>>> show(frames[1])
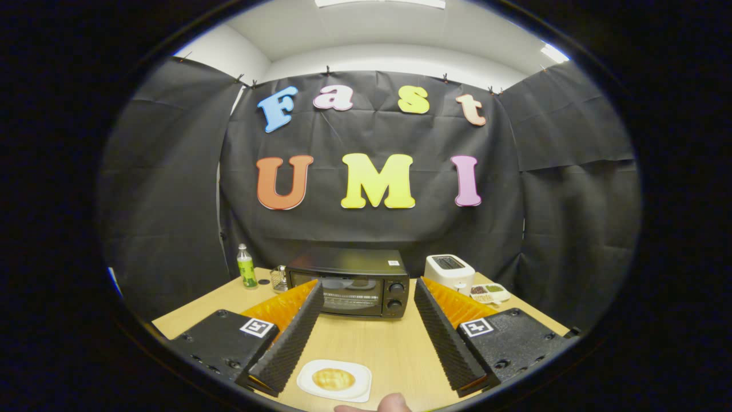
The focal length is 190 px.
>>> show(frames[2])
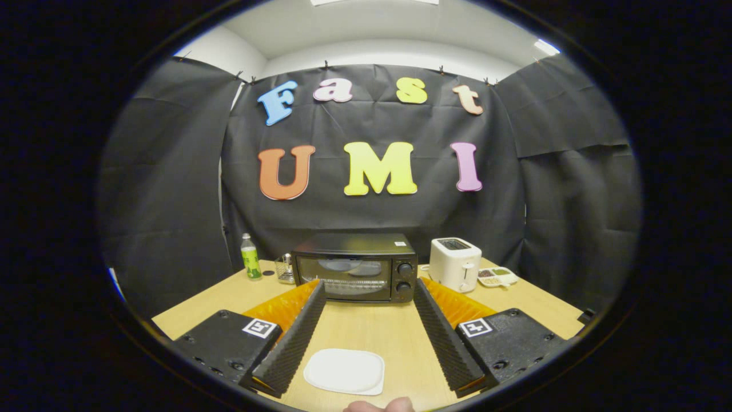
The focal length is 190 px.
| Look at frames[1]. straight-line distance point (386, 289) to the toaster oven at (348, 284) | 9.4cm |
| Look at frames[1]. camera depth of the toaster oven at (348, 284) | 41.8cm |
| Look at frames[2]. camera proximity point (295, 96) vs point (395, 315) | point (395, 315) |
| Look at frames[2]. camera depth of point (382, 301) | 45.9cm |
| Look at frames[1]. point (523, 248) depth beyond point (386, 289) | 40.1cm |
